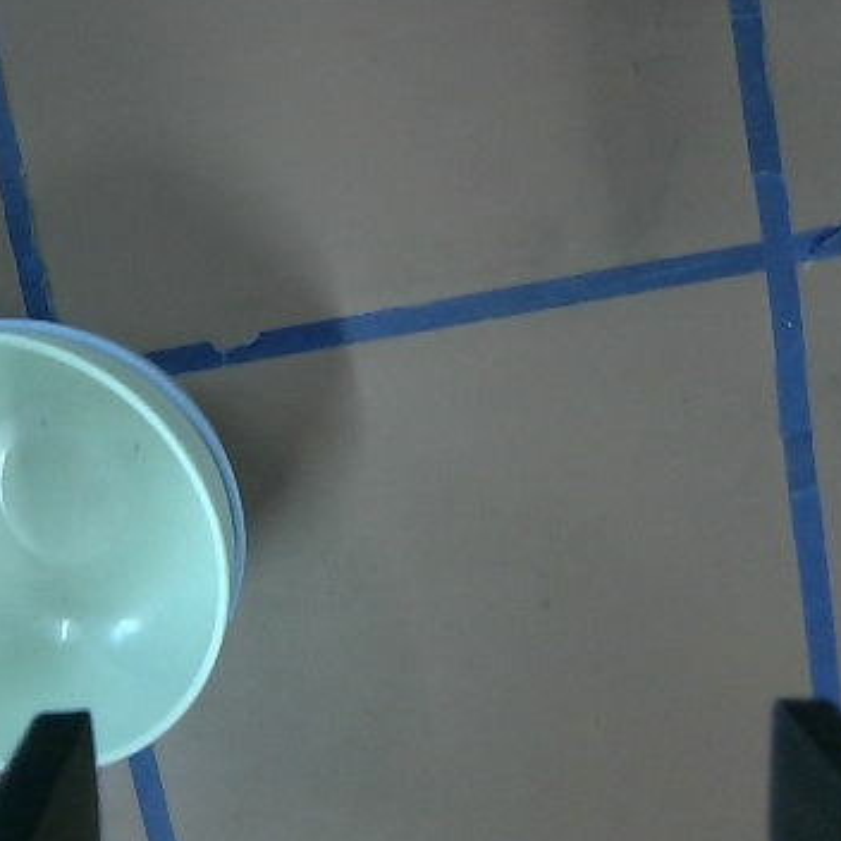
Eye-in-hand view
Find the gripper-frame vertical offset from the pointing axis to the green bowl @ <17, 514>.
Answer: down by 2.9 centimeters
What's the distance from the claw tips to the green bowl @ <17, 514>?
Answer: about 25.0 centimeters
